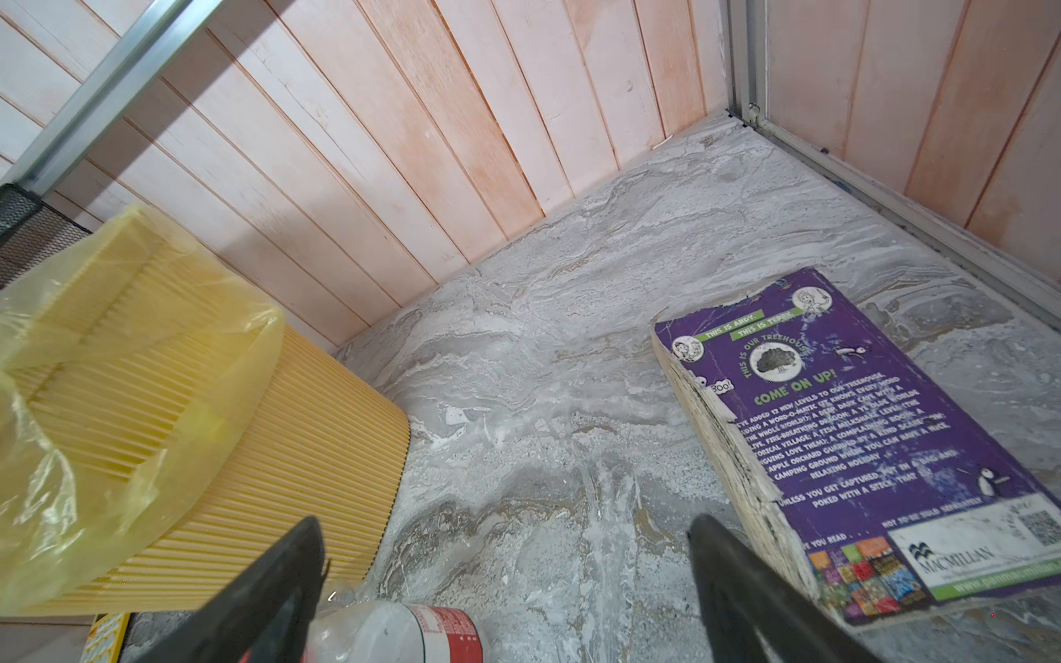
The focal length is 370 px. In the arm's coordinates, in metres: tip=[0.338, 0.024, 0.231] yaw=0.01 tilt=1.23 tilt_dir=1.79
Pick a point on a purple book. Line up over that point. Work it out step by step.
Purple book: at (919, 514)
Going straight down, the gripper lands at: (674, 609)
Offset right in the picture ≈ 0.133 m
Offset up in the picture ≈ 0.029 m
Picture right, in the arm's axes = (cos(yaw), sin(yaw)) = (cos(0.01), sin(0.01)) = (1.000, 0.010)
Picture up, in the arm's axes = (-sin(yaw), cos(yaw)) = (-0.010, 1.000)
Move = offset right * picture right + offset up * picture up = 0.133 * (1.000, 0.010) + 0.029 * (-0.010, 1.000) = (0.133, 0.030) m
Target = tip + move = (0.338, 0.024) + (0.133, 0.030) = (0.471, 0.054) m
Length of the move = sqrt(0.133^2 + 0.030^2) = 0.136 m
Lined up already (within 0.02 m)? 0.136 >= 0.02, so no
